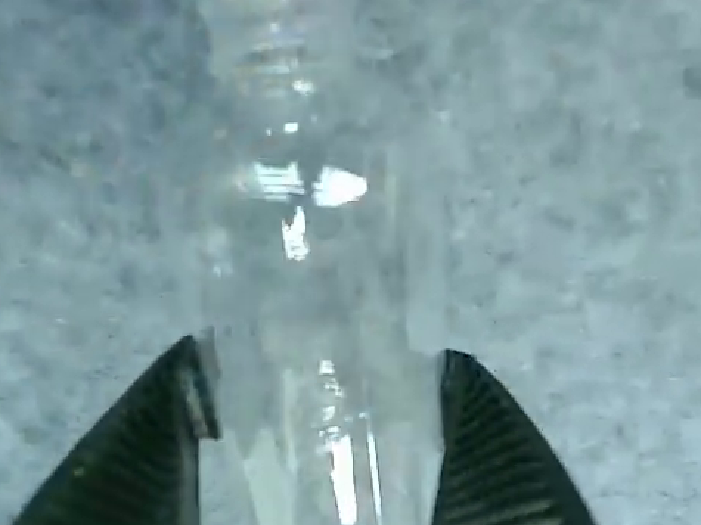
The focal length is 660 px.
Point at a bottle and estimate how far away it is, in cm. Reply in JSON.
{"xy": [304, 186], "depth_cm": 12.2}
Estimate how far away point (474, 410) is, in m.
0.104
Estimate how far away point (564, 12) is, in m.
0.111
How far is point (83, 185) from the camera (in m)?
0.132
